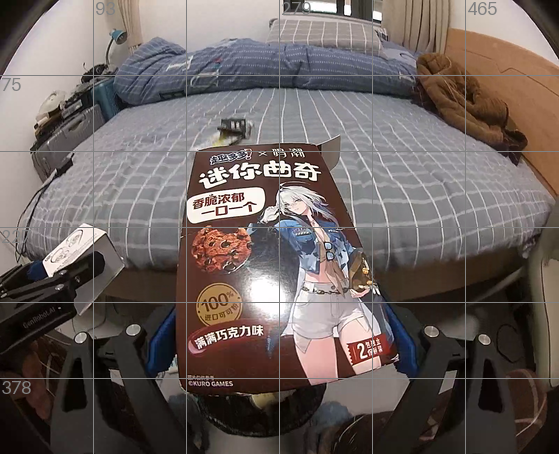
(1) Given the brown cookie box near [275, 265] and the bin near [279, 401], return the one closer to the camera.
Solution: brown cookie box
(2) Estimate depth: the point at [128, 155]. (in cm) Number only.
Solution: 41.1
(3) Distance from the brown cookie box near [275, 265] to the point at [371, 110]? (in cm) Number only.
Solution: 72.7
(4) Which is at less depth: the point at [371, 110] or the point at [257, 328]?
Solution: point at [257, 328]
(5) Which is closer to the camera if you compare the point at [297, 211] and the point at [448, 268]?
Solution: point at [297, 211]
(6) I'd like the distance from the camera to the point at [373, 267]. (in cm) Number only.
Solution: 27.8
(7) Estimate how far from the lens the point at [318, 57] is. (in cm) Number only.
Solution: 71.4
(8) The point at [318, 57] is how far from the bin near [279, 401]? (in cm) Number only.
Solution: 124.8
